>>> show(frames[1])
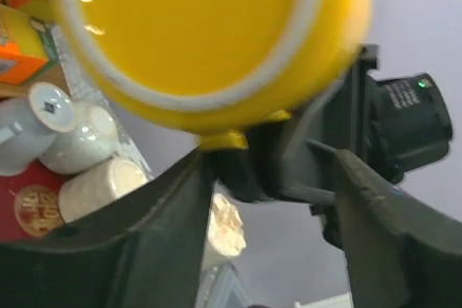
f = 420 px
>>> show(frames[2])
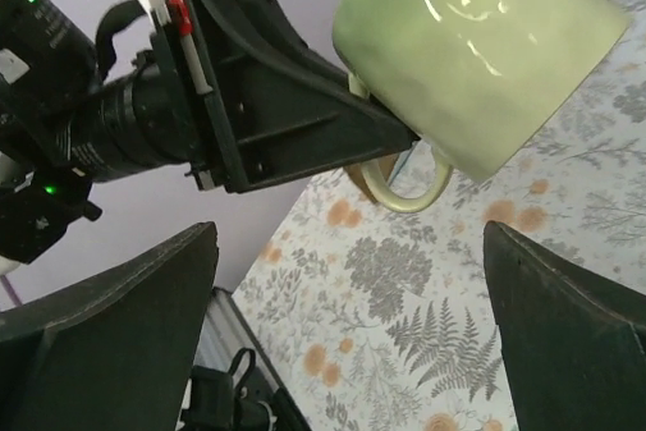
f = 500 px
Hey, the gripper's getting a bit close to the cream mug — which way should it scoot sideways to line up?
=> right
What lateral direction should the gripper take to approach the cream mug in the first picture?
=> left
